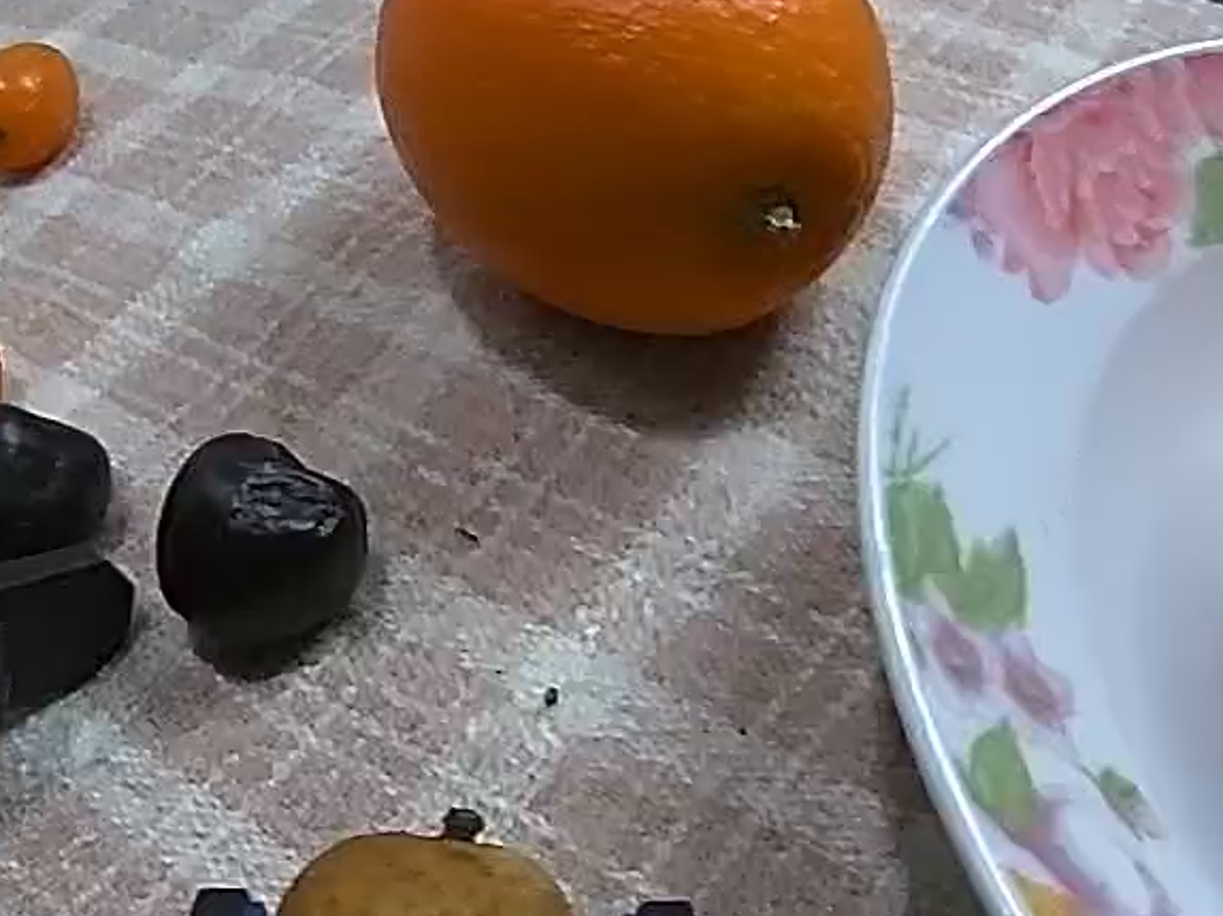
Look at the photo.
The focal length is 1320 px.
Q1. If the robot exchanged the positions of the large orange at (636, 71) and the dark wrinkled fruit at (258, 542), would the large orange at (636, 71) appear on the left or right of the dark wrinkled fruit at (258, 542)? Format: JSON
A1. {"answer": "left"}

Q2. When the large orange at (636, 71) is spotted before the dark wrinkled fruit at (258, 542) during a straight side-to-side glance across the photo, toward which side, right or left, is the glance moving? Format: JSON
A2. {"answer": "left"}

